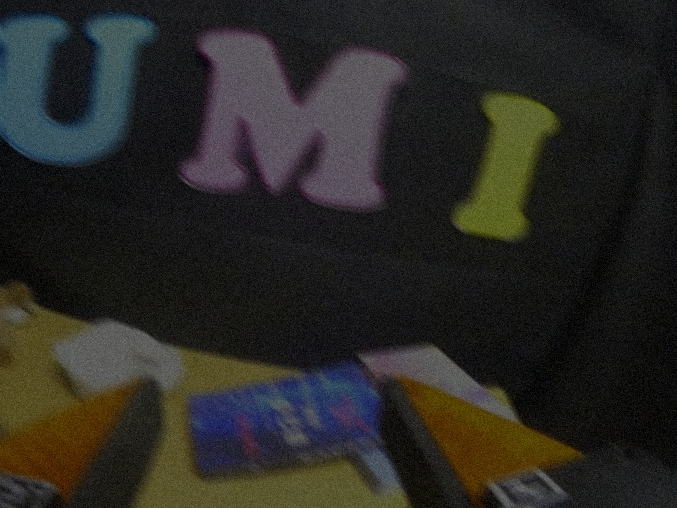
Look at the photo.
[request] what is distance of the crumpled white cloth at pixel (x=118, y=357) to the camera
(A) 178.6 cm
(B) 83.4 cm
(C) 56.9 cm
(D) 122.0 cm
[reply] C
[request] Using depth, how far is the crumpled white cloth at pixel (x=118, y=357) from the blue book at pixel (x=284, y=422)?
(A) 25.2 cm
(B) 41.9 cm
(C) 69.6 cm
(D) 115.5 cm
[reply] A
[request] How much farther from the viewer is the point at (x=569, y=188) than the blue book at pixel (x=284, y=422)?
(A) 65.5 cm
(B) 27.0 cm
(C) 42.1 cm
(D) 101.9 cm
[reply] B
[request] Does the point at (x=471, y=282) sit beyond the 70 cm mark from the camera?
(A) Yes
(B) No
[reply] A
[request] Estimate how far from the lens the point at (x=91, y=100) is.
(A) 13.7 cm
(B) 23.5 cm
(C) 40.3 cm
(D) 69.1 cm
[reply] D
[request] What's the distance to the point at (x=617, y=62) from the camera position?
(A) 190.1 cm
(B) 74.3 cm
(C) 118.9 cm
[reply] B
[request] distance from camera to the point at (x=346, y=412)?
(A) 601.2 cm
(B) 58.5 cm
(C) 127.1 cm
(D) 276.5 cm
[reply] B
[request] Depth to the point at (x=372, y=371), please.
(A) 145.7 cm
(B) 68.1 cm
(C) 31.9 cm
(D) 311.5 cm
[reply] B
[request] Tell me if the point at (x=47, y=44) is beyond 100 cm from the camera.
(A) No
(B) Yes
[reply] A
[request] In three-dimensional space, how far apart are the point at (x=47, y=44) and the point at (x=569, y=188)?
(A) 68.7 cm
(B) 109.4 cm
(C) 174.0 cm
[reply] B
